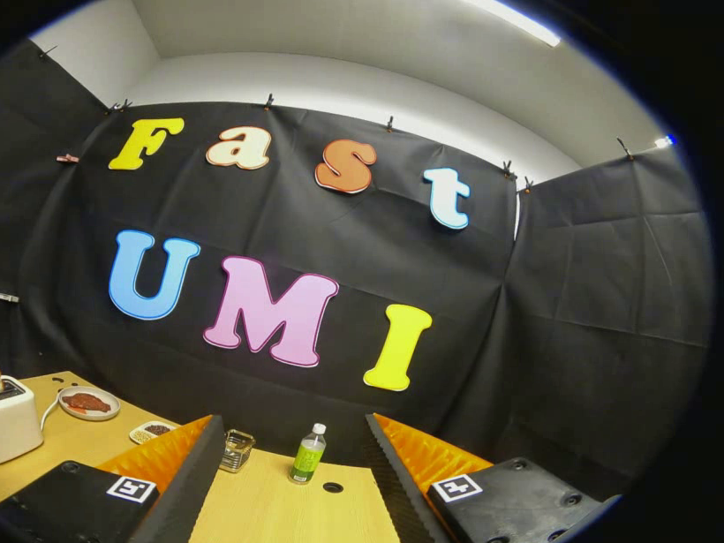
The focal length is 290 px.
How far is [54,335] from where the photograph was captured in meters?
0.577

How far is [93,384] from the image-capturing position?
1.950ft

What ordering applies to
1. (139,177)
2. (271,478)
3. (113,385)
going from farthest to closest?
(139,177)
(113,385)
(271,478)

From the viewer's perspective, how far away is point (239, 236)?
2.636ft

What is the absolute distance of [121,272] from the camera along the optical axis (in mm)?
697

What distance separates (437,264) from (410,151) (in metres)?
0.476

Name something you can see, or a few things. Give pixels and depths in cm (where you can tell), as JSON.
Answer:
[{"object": "round plate", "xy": [89, 411], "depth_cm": 40.8}, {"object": "little glass container", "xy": [237, 449]}, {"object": "wooden table", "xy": [292, 524]}, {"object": "green bottle", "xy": [307, 455], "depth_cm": 52.2}]

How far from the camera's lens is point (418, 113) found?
1.045 m

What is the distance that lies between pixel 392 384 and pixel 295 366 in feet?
0.979

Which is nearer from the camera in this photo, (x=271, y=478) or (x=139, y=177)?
(x=271, y=478)

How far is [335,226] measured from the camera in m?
0.865

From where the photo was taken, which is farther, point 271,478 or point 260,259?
point 260,259

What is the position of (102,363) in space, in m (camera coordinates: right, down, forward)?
(-0.838, 0.332, 0.620)

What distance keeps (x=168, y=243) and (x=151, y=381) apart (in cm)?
51.2

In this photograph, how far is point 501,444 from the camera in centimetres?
68.7

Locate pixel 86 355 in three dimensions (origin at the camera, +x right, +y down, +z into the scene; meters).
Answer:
(-0.927, 0.309, 0.609)

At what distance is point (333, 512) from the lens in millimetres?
417

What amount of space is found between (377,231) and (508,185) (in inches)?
25.16
